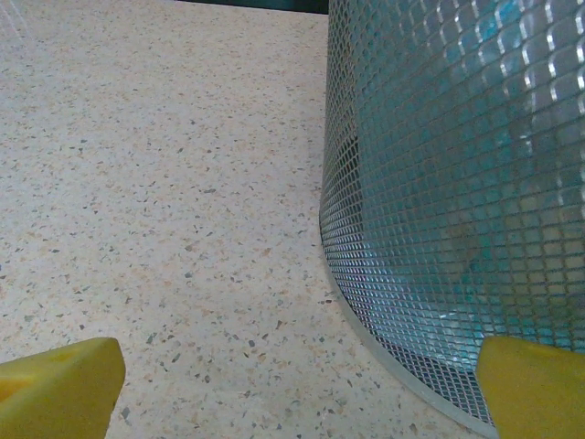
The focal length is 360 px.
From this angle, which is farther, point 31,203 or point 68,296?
point 31,203

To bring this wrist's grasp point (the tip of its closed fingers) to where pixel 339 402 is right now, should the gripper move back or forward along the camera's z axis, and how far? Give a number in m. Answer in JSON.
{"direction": "forward", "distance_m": 0.060}

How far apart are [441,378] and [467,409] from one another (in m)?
0.015

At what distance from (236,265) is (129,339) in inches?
2.46

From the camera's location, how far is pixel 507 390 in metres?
0.081

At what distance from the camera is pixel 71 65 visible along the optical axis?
320 mm

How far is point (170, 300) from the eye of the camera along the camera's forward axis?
181 millimetres

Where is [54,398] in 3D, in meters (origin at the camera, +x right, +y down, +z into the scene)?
(-0.046, 0.034, 0.068)

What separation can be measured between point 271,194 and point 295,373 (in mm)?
110

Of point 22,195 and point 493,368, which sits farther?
point 22,195

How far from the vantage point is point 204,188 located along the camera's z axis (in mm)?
229

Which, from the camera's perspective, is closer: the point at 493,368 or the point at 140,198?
the point at 493,368

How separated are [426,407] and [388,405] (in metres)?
0.016

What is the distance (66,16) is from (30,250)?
315mm

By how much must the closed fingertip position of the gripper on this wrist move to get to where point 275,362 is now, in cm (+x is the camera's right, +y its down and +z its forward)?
(-1.0, 2.9, 7.0)

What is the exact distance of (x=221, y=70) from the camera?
0.319m

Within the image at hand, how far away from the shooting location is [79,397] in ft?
0.249

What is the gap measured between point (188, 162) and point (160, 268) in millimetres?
84

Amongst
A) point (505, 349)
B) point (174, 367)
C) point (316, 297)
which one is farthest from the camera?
point (316, 297)

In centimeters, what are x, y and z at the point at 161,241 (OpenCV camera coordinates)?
(-7.5, 1.1, 20.3)

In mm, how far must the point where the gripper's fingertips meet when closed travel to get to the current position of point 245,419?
76

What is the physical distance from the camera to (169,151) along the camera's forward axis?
0.820ft

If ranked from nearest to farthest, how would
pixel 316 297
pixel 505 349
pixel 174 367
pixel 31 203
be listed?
pixel 505 349, pixel 174 367, pixel 316 297, pixel 31 203

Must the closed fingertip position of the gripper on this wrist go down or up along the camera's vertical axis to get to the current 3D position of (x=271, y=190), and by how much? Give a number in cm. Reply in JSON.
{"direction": "up", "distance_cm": 5.5}

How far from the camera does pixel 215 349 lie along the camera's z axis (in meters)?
0.166

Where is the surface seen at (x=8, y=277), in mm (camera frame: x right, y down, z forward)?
(-150, 29, 187)

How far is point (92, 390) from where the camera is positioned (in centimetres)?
8.1
